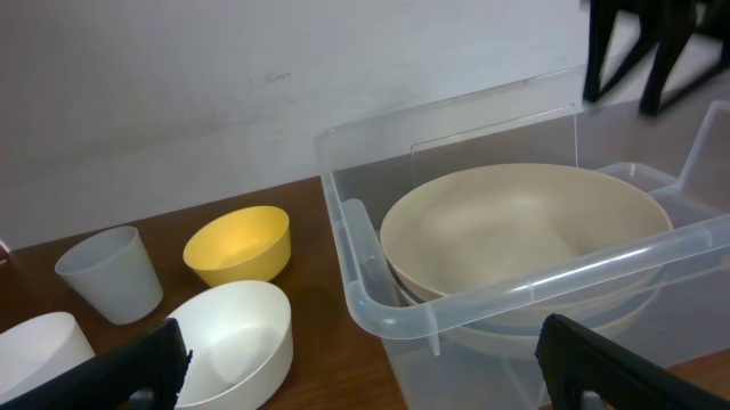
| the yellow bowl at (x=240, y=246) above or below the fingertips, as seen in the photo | above |
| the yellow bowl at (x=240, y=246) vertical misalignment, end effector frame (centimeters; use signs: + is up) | -17 |
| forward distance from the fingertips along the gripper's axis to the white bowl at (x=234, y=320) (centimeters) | 19 |
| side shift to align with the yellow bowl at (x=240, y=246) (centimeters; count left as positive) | 15 |
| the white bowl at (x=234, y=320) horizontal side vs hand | left |
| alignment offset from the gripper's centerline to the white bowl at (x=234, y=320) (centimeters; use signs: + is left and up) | 12, -17 |
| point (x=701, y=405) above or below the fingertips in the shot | below |
